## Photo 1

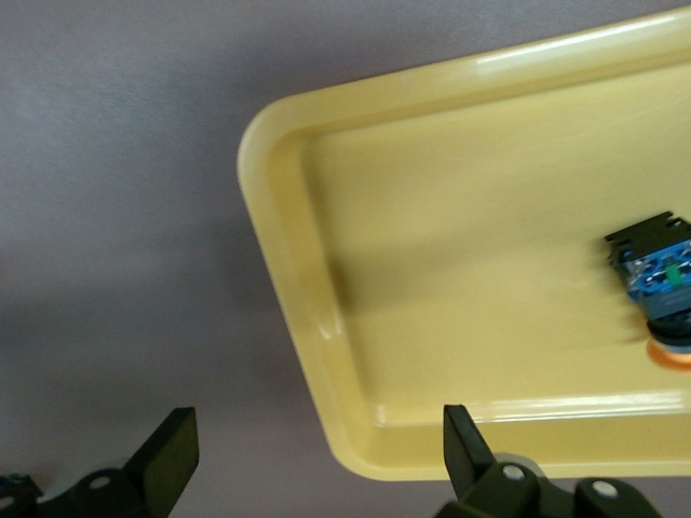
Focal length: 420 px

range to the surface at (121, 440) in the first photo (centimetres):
36.7
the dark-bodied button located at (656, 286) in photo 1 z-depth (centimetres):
20.3
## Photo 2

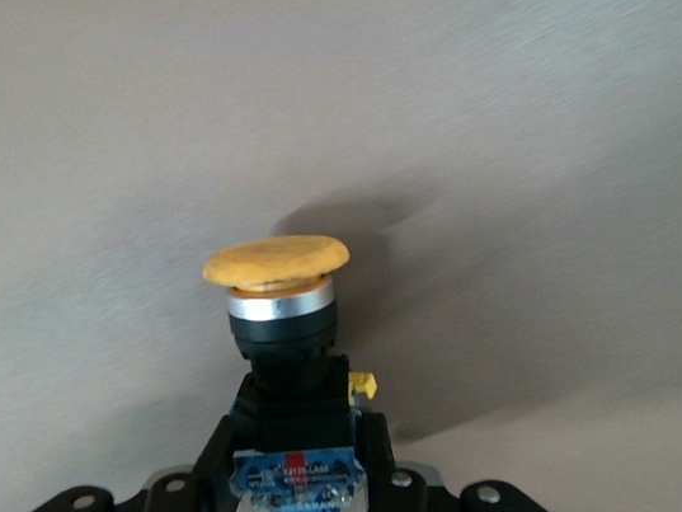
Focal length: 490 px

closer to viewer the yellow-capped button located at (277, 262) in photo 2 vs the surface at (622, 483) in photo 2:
yellow-capped button located at (277, 262) in photo 2
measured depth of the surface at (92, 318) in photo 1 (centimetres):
30.1
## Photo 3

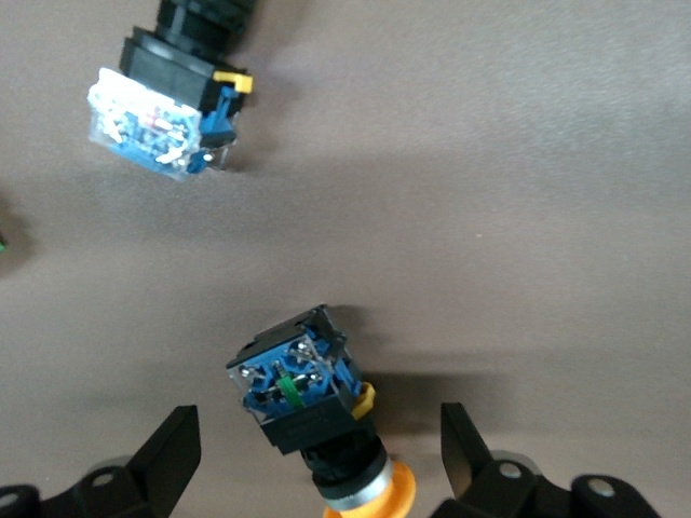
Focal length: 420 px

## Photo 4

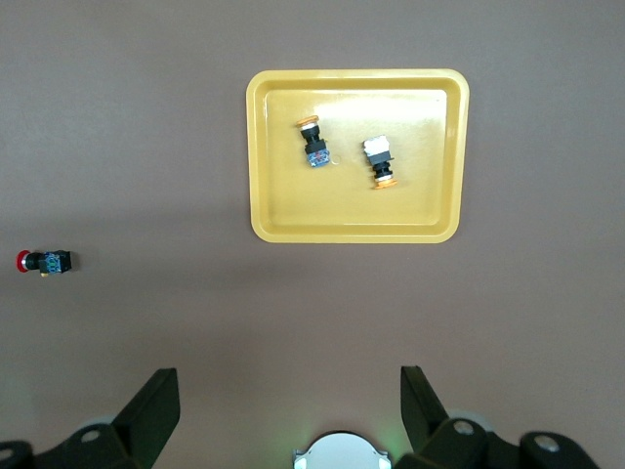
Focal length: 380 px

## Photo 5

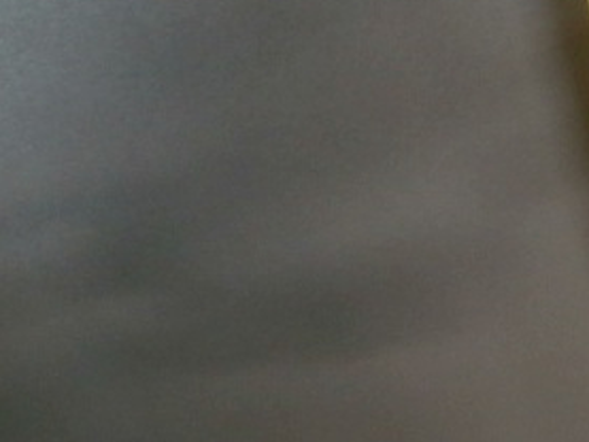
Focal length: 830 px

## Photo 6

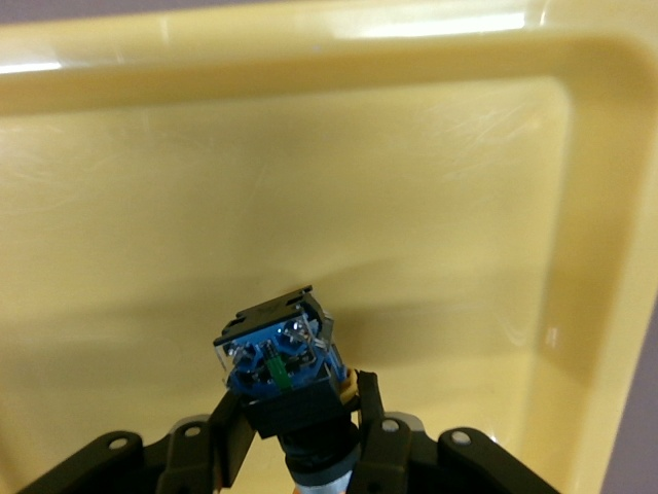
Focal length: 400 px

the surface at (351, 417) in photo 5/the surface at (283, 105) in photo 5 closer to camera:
surface at (283, 105) in photo 5
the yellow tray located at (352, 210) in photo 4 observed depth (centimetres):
63.1
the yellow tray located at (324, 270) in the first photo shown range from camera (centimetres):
25.2
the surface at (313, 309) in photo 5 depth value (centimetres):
27.9
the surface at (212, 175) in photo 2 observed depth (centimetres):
15.7
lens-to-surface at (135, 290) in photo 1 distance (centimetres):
28.4
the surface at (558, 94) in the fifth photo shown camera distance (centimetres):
23.1
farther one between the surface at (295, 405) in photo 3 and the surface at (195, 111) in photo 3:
surface at (295, 405) in photo 3
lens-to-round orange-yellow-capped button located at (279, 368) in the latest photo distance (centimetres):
13.1
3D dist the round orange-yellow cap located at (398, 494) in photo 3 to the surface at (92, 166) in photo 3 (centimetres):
17.1
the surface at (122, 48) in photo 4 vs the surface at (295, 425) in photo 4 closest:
surface at (122, 48) in photo 4
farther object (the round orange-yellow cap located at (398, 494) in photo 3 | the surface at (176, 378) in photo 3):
surface at (176, 378) in photo 3
